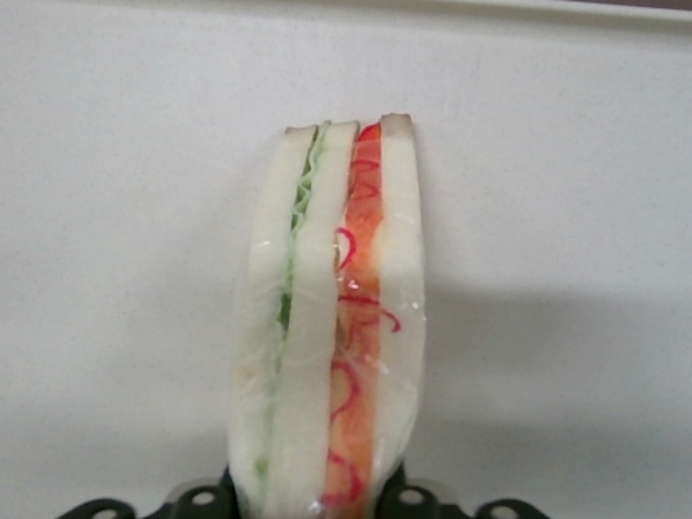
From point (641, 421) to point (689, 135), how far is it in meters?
0.112

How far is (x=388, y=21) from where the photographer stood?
196mm

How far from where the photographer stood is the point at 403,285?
0.138m

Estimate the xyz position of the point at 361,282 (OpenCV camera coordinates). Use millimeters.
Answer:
(4, 6, 137)

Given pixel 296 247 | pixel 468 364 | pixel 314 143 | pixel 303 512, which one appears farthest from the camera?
pixel 468 364

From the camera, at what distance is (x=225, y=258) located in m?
0.209

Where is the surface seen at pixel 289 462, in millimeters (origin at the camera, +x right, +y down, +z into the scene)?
(-12, 45, 118)

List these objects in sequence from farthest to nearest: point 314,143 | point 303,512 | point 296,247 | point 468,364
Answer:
1. point 468,364
2. point 314,143
3. point 296,247
4. point 303,512

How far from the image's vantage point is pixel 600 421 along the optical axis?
20.9 centimetres

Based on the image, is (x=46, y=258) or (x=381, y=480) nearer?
(x=381, y=480)

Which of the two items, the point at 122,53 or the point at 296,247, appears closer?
the point at 296,247

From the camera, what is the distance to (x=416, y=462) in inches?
8.43

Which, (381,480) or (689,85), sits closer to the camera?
(381,480)

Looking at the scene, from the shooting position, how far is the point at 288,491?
115mm

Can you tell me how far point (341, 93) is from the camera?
0.655 feet

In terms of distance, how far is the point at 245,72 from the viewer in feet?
0.657

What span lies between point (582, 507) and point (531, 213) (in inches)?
4.85

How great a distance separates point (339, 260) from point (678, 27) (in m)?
0.155

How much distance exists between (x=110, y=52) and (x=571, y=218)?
0.181 metres

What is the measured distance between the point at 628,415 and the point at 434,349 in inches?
3.26

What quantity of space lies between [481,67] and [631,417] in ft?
0.485

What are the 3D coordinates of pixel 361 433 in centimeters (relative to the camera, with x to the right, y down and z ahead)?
(0.4, 3.9, 12.0)

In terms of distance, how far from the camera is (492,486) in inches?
8.41
